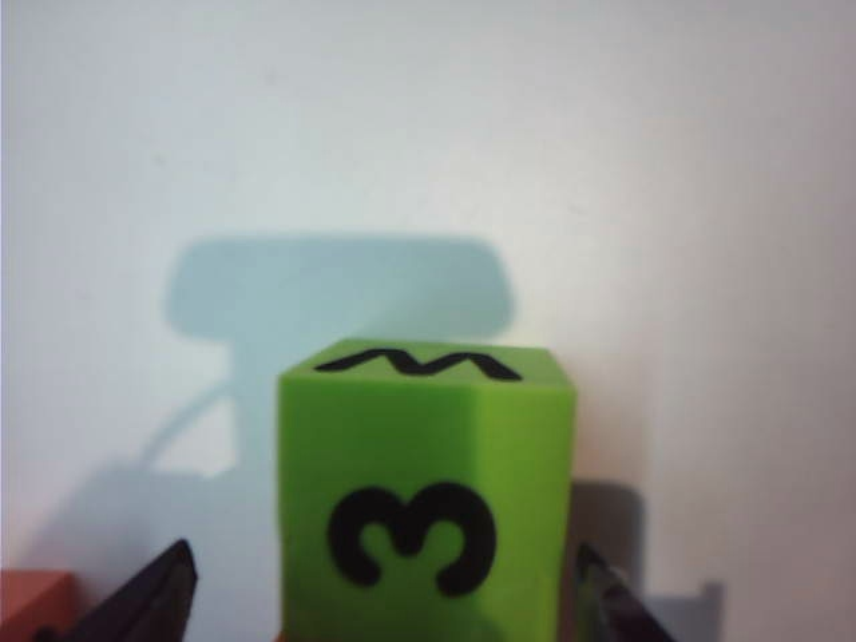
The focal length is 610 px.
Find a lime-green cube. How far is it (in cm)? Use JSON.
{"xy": [425, 451], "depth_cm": 10.3}
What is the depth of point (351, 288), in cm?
15.0
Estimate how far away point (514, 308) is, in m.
0.148
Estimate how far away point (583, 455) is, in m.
0.152
